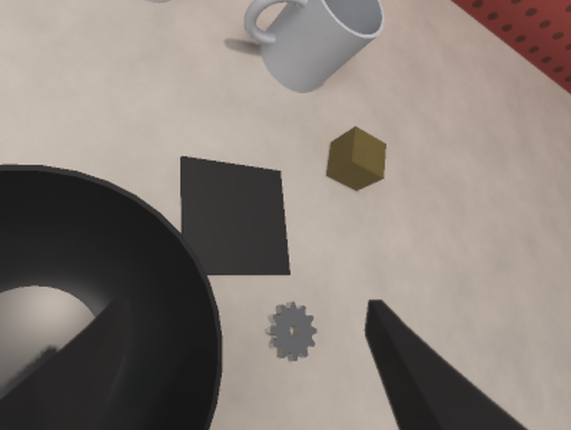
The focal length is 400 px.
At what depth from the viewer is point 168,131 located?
0.284 meters

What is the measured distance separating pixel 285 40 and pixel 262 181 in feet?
0.387

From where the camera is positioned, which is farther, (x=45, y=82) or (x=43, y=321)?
(x=45, y=82)

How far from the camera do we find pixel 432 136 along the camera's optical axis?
467mm

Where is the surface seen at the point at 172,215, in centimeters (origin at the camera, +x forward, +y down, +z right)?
(26.9, 0.1, -7.7)

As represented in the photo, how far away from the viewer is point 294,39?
1.054ft

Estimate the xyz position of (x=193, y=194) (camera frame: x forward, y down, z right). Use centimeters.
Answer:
(27.8, -1.5, -6.5)

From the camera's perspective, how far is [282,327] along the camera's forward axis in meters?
0.285

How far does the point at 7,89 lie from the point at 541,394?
1.799 ft

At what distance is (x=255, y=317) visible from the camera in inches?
11.15

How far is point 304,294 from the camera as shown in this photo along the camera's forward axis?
0.311 meters

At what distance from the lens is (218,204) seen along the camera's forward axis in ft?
0.941

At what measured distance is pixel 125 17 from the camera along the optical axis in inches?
11.36

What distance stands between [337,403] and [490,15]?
0.687 meters

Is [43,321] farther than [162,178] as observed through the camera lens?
No

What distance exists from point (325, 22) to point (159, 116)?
140mm

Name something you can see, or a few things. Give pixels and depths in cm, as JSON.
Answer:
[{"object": "tile", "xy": [233, 217], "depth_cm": 29.1}, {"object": "gear", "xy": [284, 334], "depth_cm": 28.4}, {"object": "mug", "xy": [314, 29], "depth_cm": 30.6}, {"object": "block", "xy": [357, 159], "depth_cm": 33.2}, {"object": "bowl", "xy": [29, 293], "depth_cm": 20.7}]
